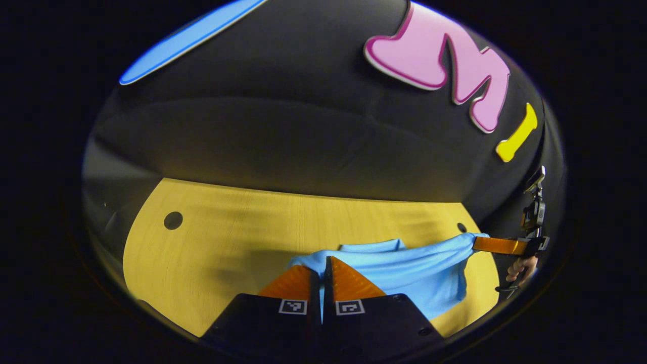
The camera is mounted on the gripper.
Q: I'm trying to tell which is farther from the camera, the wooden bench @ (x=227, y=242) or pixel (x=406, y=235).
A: pixel (x=406, y=235)
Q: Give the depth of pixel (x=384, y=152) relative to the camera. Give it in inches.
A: 10 inches
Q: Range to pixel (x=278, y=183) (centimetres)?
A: 33 centimetres
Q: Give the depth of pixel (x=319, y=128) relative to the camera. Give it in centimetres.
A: 20 centimetres
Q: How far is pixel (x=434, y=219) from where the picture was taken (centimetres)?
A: 42 centimetres
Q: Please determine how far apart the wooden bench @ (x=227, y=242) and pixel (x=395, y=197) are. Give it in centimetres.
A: 43 centimetres
